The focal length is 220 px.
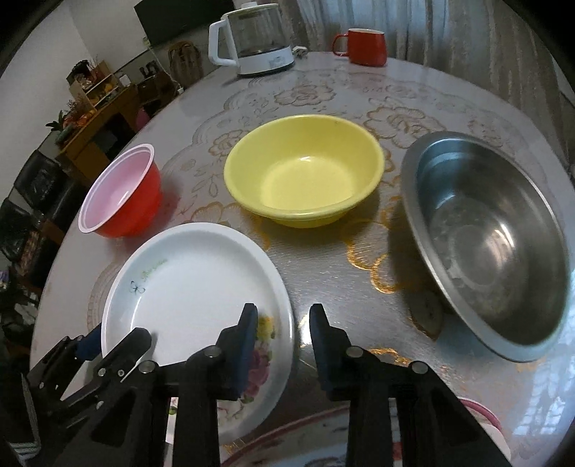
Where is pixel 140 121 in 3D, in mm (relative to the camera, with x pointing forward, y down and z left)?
(1841, -1494, 1642)

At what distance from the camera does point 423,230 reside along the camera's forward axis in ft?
0.300

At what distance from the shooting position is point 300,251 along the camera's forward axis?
0.516ft

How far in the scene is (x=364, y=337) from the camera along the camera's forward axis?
0.123 m

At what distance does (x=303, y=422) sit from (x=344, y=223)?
13.5cm

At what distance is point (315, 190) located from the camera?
17.6 cm

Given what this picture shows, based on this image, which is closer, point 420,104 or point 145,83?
point 420,104

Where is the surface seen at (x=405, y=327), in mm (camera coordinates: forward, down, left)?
(120, 49, -79)

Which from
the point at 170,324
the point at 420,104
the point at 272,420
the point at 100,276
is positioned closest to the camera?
the point at 272,420

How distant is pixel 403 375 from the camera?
62 mm

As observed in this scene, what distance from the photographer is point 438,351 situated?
10.6cm

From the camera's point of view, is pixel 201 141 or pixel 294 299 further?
pixel 201 141

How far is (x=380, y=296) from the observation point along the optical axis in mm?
132

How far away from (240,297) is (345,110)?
25.7 cm

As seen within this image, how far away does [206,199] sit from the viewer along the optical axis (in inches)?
7.85

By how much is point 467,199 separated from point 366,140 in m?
0.107

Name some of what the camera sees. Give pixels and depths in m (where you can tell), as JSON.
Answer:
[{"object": "white kettle", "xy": [255, 40]}, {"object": "white plate", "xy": [186, 280], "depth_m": 0.158}, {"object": "yellow bowl", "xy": [306, 169], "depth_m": 0.188}, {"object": "red bowl", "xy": [122, 194]}, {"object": "pink-rimmed dish", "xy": [477, 409]}, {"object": "steel bowl", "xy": [484, 244]}]

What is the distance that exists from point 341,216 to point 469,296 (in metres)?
0.119
